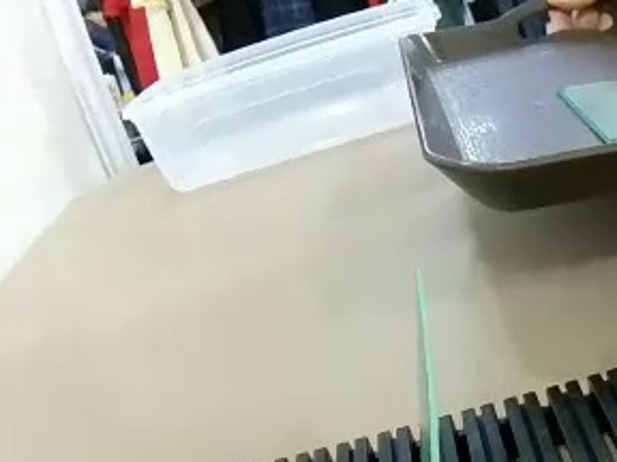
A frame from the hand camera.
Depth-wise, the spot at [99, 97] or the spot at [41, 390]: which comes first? The spot at [41, 390].
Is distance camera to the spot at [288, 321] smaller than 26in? Yes.
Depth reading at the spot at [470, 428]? 10.1in.
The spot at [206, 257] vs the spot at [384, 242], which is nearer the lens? The spot at [384, 242].
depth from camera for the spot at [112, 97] 93.6in.
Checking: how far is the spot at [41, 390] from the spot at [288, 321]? 6.4in.
